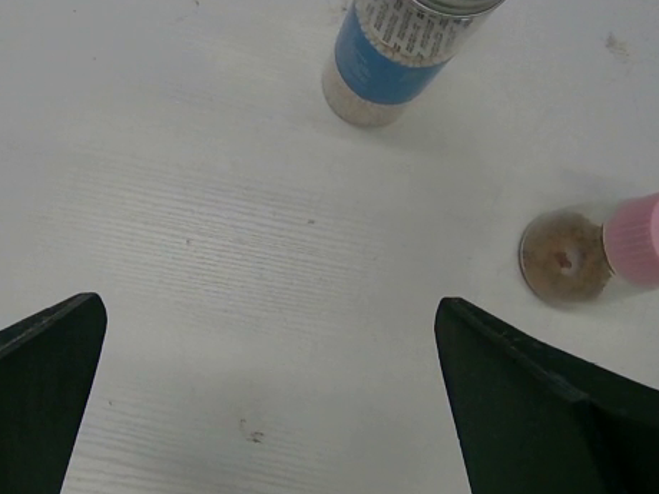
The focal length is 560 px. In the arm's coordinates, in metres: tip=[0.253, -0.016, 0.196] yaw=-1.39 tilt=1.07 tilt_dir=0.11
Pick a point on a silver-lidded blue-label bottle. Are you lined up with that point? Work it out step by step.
Silver-lidded blue-label bottle: at (424, 6)
Spot straight below the gripper: (238, 327)
Error right in the image ≈ 0.064 m
Error up in the image ≈ 0.123 m
Image right, in the arm's axes = (cos(yaw), sin(yaw)) = (cos(-1.39), sin(-1.39)) = (0.180, -0.984)
Image up, in the arm's axes = (-sin(yaw), cos(yaw)) = (0.984, 0.180)
Move = error right × image right + error up × image up = 0.064 × (0.180, -0.984) + 0.123 × (0.984, 0.180) = (0.133, -0.041) m
Target = tip + move = (0.253, -0.016) + (0.133, -0.041) = (0.386, -0.057) m
Length of the move = √(0.133² + (-0.041)²) = 0.139 m
Lined up (within 0.02 m)? 0.139 ≥ 0.02, so no
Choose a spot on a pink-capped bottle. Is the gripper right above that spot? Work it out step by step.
Pink-capped bottle: at (641, 248)
Spot straight below the gripper: (238, 327)
Error right in the image ≈ 0.181 m
Error up in the image ≈ 0.035 m
Image right, in the arm's axes = (cos(yaw), sin(yaw)) = (cos(-1.39), sin(-1.39)) = (0.180, -0.984)
Image up, in the arm's axes = (-sin(yaw), cos(yaw)) = (0.984, 0.180)
Move = error right × image right + error up × image up = 0.181 × (0.180, -0.984) + 0.035 × (0.984, 0.180) = (0.067, -0.172) m
Target = tip + move = (0.253, -0.016) + (0.067, -0.172) = (0.320, -0.188) m
Length of the move = √(0.067² + (-0.172)²) = 0.185 m
Lined up (within 0.02 m)? 0.185 ≥ 0.02, so no
